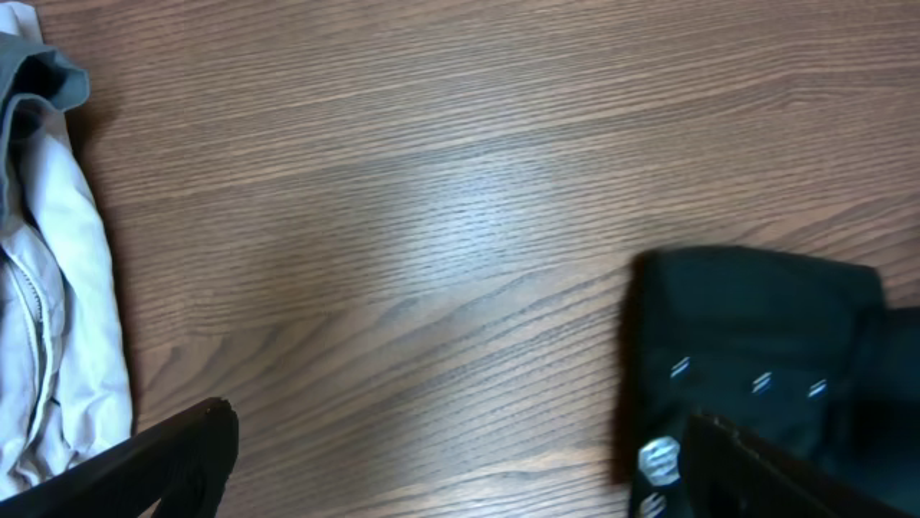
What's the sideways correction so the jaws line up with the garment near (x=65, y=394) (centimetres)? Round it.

Left by 21 cm.

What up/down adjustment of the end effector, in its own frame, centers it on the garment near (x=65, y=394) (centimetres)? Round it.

Down by 10 cm.

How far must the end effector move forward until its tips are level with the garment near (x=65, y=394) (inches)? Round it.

5 in.

